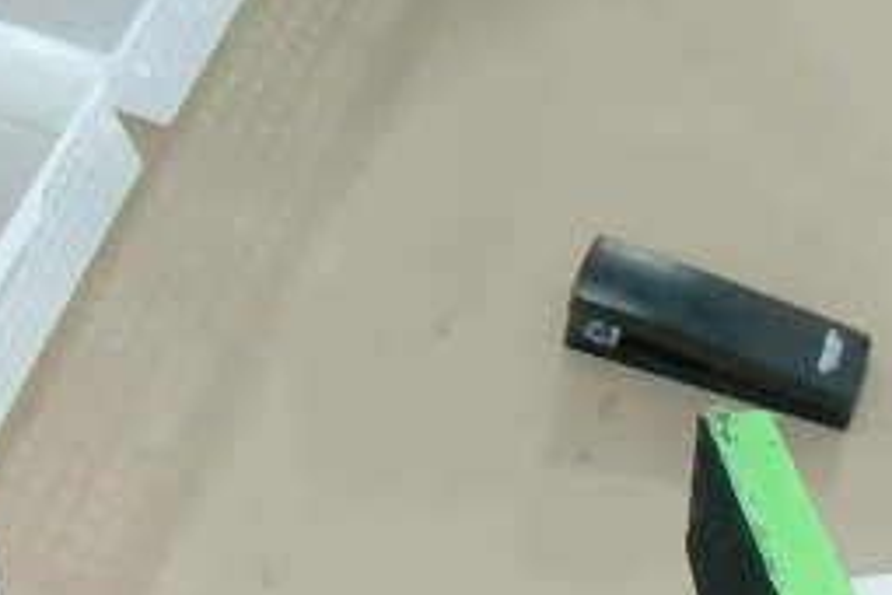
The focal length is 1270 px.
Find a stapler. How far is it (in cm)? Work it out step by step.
Pixel: (722, 330)
Endpoints: (576, 288), (864, 377)
Size in pixels = √((864 - 576)² + (377 - 288)²) = 301 px
Real size ≈ 11.2 cm
Distance from the camera = focal length × real size / size in pixels = 1270 × 11.2 / 301 = 47.3 cm
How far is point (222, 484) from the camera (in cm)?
50.8
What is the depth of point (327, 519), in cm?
49.3
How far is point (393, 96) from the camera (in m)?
0.584
